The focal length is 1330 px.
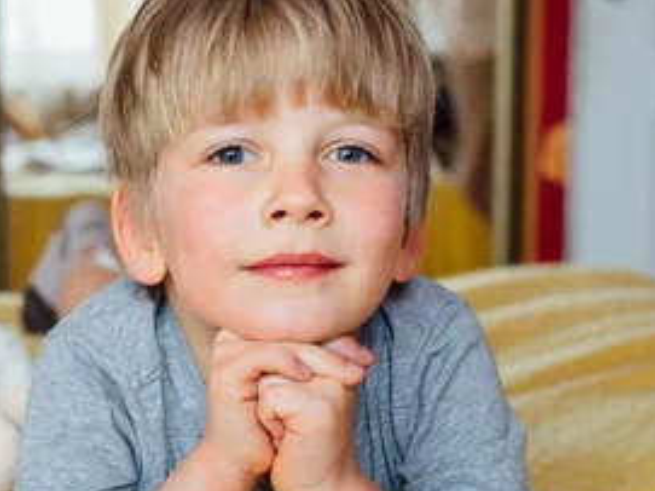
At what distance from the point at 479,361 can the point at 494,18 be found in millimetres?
2674

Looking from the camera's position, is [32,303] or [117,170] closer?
[117,170]

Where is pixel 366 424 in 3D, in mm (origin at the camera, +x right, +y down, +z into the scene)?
(26, 123, 916)

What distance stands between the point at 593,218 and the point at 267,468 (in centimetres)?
284

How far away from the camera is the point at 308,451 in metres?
0.72

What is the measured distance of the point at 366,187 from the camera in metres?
0.78

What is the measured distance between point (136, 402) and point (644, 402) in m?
0.65

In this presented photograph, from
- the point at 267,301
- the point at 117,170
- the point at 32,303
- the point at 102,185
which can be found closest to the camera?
the point at 267,301

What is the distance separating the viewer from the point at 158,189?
0.83 meters

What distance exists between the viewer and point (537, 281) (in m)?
1.86

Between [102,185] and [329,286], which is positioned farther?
[102,185]

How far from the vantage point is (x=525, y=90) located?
3540 millimetres

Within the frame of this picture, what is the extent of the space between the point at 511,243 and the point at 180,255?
109 inches

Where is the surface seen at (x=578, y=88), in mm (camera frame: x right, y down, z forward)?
(642, -402, 3486)

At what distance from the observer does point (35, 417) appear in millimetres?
870

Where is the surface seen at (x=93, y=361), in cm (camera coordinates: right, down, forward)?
(-16, 8, 89)

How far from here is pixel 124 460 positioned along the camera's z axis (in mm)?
857

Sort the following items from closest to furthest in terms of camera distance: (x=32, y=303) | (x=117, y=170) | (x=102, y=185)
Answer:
(x=117, y=170) → (x=32, y=303) → (x=102, y=185)

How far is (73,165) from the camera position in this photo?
3.24m

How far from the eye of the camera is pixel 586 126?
137 inches

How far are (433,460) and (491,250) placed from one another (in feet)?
8.75

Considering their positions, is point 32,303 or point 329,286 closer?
point 329,286

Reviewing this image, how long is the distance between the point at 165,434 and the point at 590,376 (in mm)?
701
